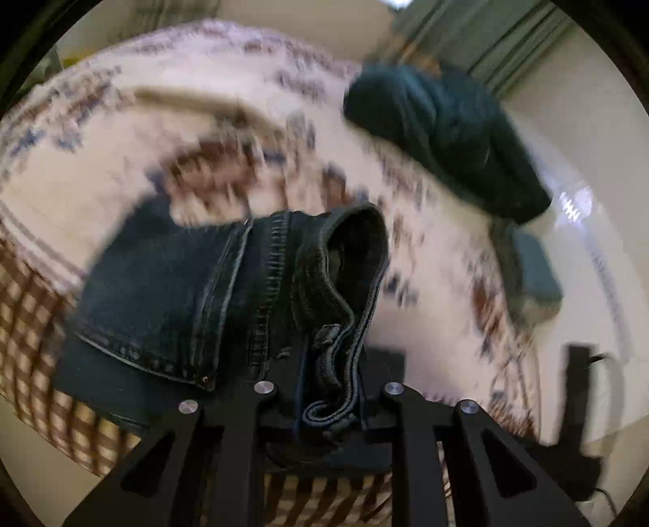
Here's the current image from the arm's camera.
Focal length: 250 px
camera-to-back pocket near (162, 292) distance - 16.0 cm
camera-to-spot at pixel (191, 178) distance - 29.2 cm
camera-to-spot at pixel (186, 313) distance - 15.5 cm
camera-to-spot at pixel (239, 114) distance - 36.3 cm
camera-to-spot at pixel (435, 239) distance - 51.2 cm
camera-to-spot at pixel (216, 346) distance - 15.1 cm
